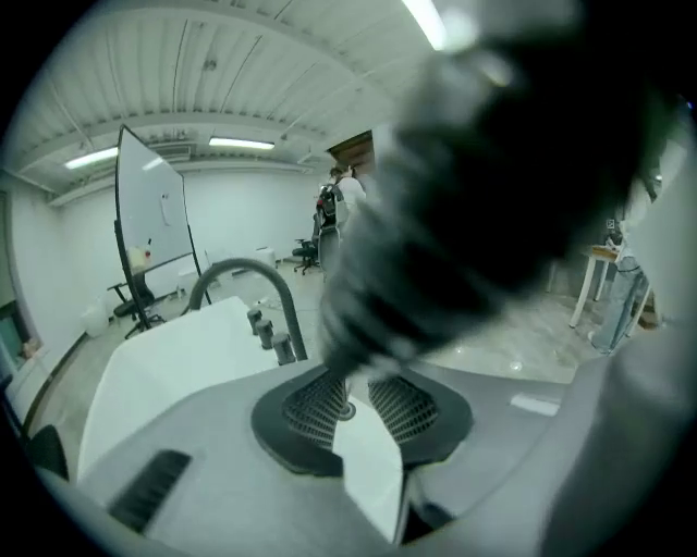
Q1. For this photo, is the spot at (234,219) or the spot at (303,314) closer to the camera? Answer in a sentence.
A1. Measured from the camera, the closer of the spot at (234,219) and the spot at (303,314) is the spot at (303,314).

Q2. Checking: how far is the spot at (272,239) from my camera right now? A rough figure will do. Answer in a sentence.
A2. The spot at (272,239) appears at a camera distance of 4.0 m.

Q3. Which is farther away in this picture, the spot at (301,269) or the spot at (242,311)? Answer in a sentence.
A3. When the spot at (301,269) and the spot at (242,311) are compared by camera distance, the farther is the spot at (301,269).

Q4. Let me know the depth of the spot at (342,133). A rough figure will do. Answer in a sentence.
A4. From the viewpoint of this photo, the spot at (342,133) is 2.7 m away.

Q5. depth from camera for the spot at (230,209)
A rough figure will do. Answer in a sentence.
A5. The spot at (230,209) has a depth from the camera of 3.1 m.

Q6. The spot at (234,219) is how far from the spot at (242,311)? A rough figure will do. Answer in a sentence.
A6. A string stretched from the spot at (242,311) to the spot at (234,219) would measure 3.7 m.

